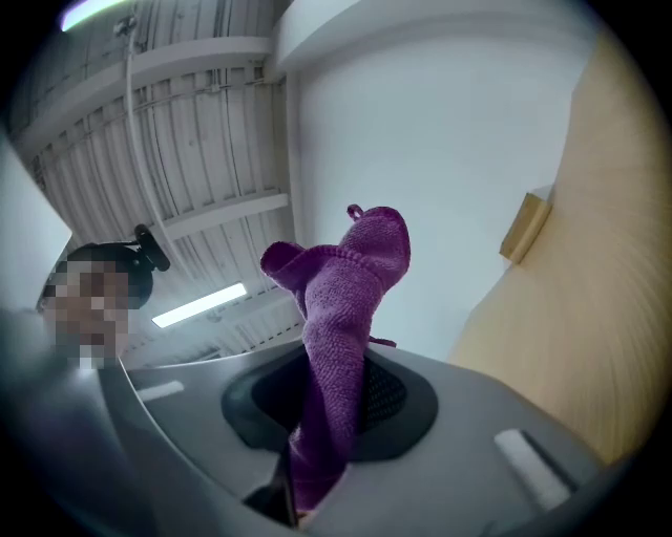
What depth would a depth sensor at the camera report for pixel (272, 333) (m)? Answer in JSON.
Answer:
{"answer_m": 3.169}
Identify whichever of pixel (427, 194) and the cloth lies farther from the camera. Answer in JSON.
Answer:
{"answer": "pixel (427, 194)"}
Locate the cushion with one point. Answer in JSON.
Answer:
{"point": null}
